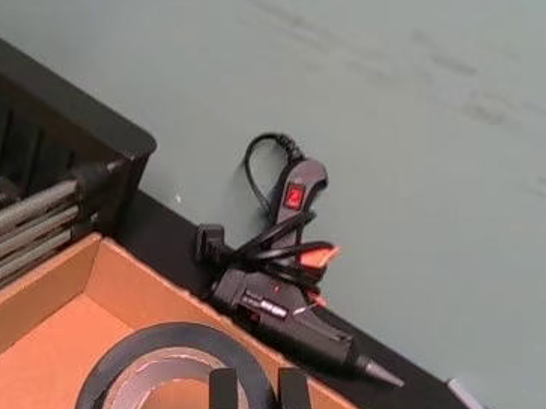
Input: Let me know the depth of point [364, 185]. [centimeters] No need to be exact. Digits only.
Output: 36
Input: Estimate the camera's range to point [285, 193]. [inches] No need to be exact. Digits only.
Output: 14
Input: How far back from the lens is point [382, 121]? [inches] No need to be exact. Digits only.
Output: 14
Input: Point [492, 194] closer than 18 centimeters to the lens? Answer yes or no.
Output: no
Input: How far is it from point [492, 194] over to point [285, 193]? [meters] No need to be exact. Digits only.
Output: 0.12
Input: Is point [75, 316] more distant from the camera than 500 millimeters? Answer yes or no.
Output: no
